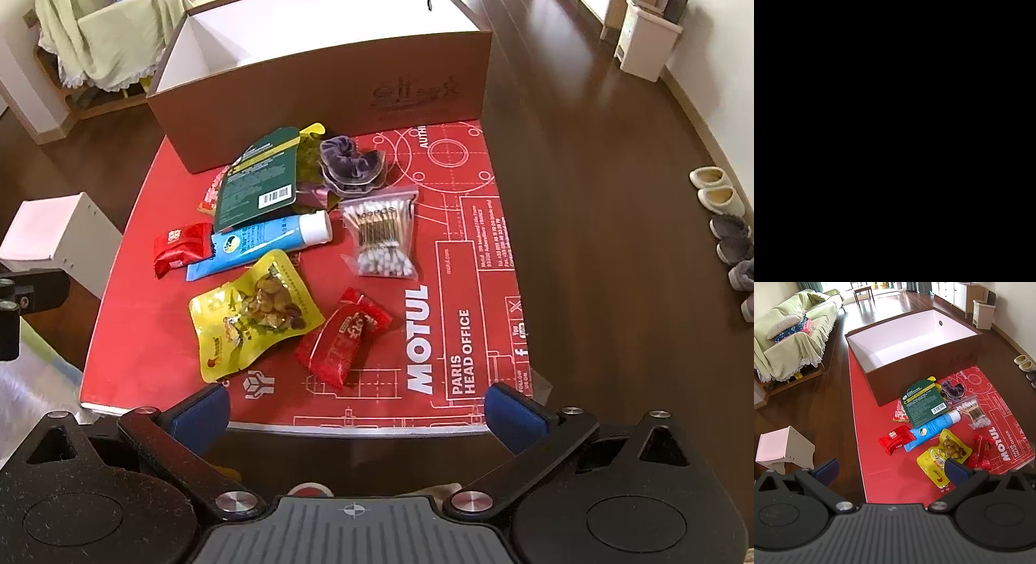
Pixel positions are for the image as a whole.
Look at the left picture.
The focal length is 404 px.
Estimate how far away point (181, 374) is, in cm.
31.4
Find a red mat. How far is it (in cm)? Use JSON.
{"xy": [463, 252], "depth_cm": 33.7}
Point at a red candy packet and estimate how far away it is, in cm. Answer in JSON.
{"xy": [344, 343], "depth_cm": 28.6}
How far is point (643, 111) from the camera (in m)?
1.352
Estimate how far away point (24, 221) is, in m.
0.907
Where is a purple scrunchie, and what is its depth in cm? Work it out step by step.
Position in the image: (350, 164)
Edges: (321, 172), (385, 159)
Size in pixels = √((385 - 321)² + (172 - 159)²) = 65 px
Real size ≈ 6.0 cm
Distance = focal length · real size / size in pixels = 404 · 6.0 / 65 = 37.3 cm
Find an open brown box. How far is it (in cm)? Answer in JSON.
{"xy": [323, 75], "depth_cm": 33.7}
